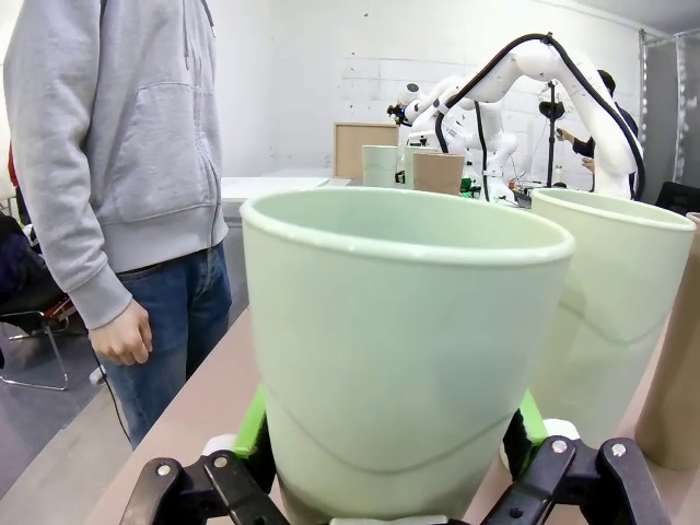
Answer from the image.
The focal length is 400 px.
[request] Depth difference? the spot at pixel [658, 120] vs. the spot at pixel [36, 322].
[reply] roughly 1081 millimetres
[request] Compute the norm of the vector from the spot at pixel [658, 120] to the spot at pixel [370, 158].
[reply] roughly 3739 millimetres
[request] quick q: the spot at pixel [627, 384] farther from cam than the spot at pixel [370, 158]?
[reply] no
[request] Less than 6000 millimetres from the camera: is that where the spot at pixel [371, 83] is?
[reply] yes
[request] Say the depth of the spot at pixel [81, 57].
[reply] roughly 367 millimetres
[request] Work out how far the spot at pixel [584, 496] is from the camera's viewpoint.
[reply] roughly 79 millimetres
